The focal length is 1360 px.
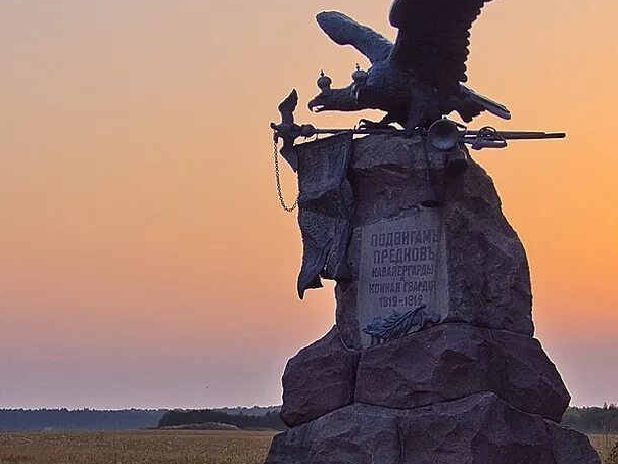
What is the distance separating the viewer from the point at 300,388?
521 inches

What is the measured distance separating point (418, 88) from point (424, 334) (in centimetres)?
249

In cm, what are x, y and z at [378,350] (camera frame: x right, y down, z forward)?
(65, 111, 1278)

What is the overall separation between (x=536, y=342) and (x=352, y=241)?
2.07 metres

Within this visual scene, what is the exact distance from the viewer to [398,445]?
1210 cm

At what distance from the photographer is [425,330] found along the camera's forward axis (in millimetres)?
12616

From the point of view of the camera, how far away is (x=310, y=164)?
13922mm

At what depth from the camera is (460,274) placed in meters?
12.6

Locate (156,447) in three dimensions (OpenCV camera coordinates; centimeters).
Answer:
(-633, 896, 5693)

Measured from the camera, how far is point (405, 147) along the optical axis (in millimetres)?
13186

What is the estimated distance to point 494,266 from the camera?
507 inches

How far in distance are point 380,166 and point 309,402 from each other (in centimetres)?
239

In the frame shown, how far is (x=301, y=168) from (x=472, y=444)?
3712mm

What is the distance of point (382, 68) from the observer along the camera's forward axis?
13.5 m

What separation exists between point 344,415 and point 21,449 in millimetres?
40741

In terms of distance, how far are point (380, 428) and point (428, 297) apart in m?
1.38

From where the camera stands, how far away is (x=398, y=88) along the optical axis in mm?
13402

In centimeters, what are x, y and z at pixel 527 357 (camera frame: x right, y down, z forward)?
(208, 119, 1281)
